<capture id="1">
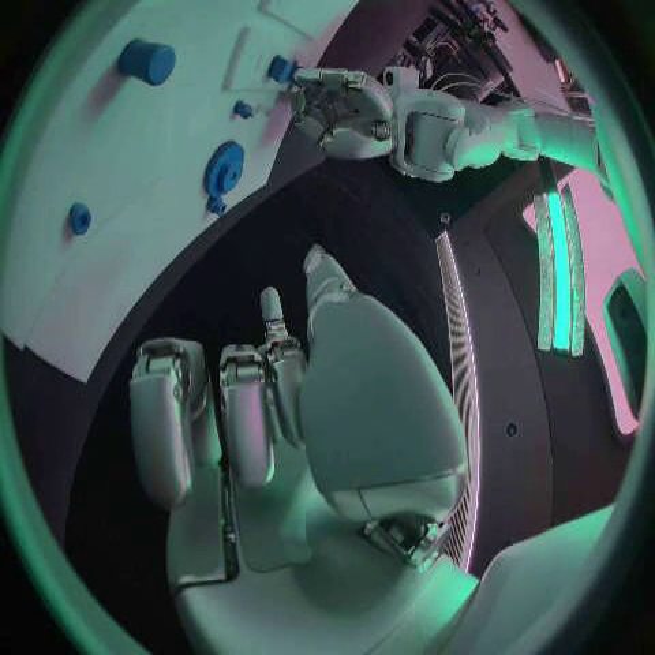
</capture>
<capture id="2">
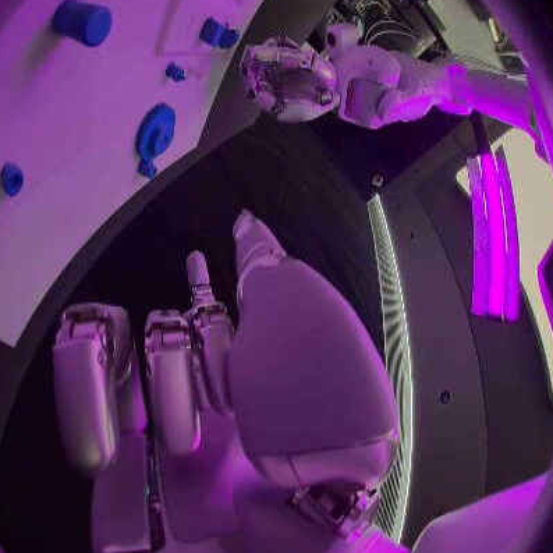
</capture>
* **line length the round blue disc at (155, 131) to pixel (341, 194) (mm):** 2132
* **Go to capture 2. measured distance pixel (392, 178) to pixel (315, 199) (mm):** 1720
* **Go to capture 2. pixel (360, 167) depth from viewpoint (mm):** 2424
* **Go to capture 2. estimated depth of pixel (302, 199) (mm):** 1395
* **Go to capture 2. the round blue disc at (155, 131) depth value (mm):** 163
